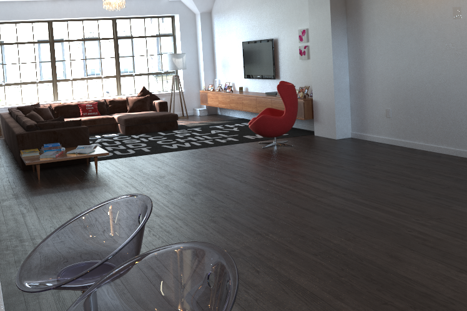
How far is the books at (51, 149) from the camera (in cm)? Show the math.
Edge pixels: (40, 149), (65, 148)
True size: about 35.6 cm
Size in the image = sqrt((65 - 40)^2 + (149 - 148)^2) = 25 px
Focal length: about 550 px
Depth = focal length * true size / size in the image = 550 * 35.6 / 25 = 783.2 cm
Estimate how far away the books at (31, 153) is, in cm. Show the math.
Edge pixels: (20, 153), (39, 151)
True size: about 26.5 cm
Size in the image = sqrt((39 - 20)^2 + (153 - 151)^2) = 19 px
Depth = focal length * true size / size in the image = 550 * 26.5 / 19 = 767.1 cm
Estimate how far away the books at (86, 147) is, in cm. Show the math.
Edge pixels: (76, 147), (97, 146)
True size: about 29.5 cm
Size in the image = sqrt((97 - 76)^2 + (147 - 146)^2) = 21 px
Depth = focal length * true size / size in the image = 550 * 29.5 / 21 = 772.6 cm
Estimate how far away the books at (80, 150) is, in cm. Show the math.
Edge pixels: (67, 151), (94, 150)
True size: about 38.1 cm
Size in the image = sqrt((94 - 67)^2 + (151 - 150)^2) = 27 px
Depth = focal length * true size / size in the image = 550 * 38.1 / 27 = 776.1 cm
